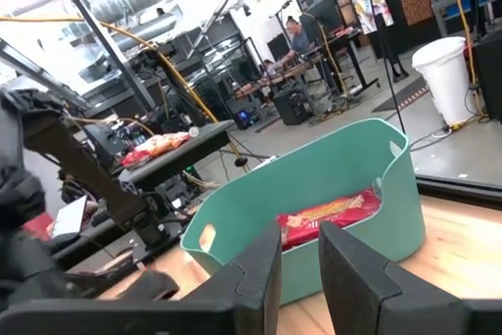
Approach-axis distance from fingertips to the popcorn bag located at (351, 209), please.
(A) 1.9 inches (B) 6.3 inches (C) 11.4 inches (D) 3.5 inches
C
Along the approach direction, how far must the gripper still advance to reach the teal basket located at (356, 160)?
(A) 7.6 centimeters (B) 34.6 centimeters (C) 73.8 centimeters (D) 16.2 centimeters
B
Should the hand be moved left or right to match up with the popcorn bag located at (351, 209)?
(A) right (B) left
A
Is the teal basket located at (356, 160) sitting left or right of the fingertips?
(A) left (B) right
B
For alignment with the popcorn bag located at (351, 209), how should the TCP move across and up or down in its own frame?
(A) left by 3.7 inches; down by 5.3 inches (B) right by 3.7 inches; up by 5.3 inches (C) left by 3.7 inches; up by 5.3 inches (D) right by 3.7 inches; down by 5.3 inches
D
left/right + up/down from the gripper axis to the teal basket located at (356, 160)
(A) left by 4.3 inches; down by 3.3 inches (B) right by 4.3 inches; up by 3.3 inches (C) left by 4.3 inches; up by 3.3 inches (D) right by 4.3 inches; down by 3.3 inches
D
